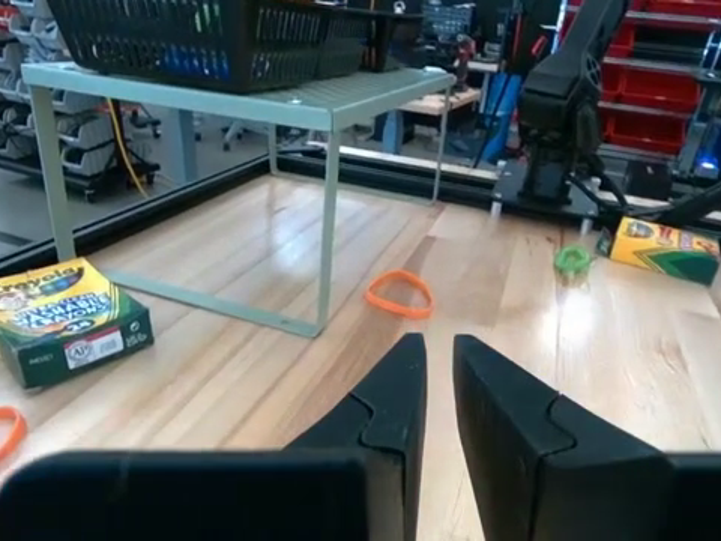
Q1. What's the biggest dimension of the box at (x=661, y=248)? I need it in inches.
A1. 4.8

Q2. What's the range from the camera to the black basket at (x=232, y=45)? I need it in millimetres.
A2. 267

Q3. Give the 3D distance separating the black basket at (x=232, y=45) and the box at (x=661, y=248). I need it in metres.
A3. 0.428

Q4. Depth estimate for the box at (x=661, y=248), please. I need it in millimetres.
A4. 484

